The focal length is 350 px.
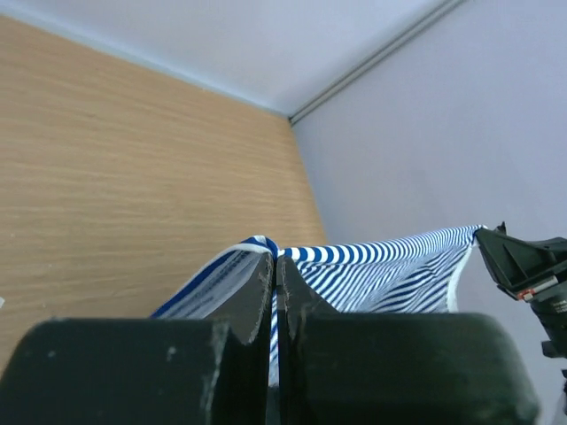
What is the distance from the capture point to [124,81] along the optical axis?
2.261 ft

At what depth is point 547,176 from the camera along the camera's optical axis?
2.355ft

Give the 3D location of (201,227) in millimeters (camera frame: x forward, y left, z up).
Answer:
(689, 164, -27)

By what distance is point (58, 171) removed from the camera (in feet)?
1.74

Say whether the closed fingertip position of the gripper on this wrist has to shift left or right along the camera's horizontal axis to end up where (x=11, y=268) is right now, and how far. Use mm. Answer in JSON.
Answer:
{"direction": "left", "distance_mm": 347}

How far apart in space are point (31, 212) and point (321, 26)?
72.1 cm

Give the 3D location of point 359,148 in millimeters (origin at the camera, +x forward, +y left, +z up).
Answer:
(1008, -217, 192)

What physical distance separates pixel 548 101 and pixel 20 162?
3.196 ft

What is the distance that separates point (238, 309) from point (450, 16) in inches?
40.11

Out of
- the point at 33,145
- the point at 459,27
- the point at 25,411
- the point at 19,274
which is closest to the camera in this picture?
the point at 25,411

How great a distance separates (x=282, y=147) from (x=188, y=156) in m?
0.35

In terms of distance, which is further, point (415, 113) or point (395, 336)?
point (415, 113)

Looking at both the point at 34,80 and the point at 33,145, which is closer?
the point at 33,145

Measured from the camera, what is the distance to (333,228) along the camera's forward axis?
105.3cm

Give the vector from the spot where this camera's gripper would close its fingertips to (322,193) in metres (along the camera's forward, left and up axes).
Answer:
(0.935, -0.121, 0.084)

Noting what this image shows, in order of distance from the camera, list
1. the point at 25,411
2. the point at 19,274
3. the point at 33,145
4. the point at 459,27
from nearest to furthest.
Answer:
the point at 25,411, the point at 19,274, the point at 33,145, the point at 459,27

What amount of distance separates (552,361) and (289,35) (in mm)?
908

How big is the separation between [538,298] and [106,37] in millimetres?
848

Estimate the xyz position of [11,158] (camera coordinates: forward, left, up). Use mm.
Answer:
(488, 388, 79)

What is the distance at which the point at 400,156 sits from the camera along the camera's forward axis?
0.93 m

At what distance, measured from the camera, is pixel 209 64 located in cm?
83.6

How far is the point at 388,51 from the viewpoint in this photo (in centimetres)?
94.7

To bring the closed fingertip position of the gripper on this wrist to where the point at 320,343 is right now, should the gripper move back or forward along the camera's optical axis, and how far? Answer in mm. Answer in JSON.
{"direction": "back", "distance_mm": 116}

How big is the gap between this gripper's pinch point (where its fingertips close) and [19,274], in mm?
454

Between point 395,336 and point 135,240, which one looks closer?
point 395,336

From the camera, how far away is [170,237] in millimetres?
630

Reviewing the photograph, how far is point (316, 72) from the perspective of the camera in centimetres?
98.3
